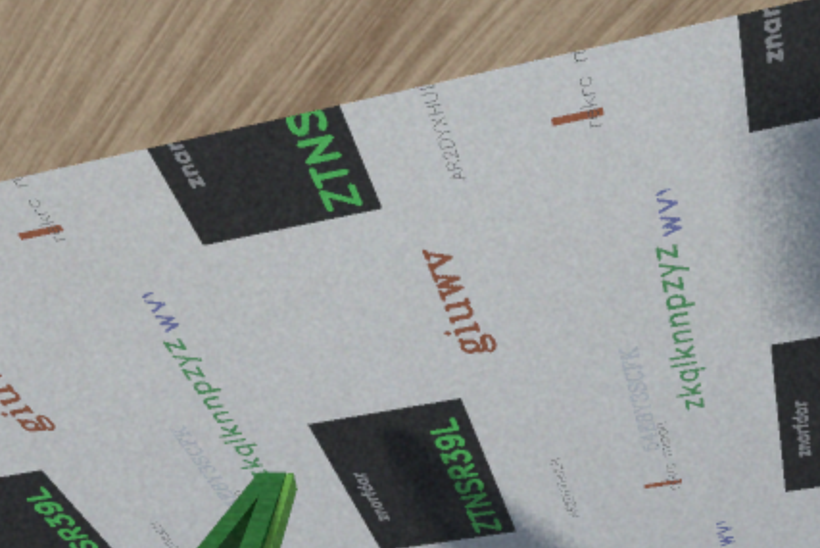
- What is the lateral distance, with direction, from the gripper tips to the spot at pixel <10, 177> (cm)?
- 9.8 cm to the left to line up with the spot at pixel <10, 177>.
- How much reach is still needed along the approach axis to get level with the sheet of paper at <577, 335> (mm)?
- 27 mm from the fingertips.
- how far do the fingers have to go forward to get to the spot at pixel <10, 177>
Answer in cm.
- 2.5 cm in the pointing direction.
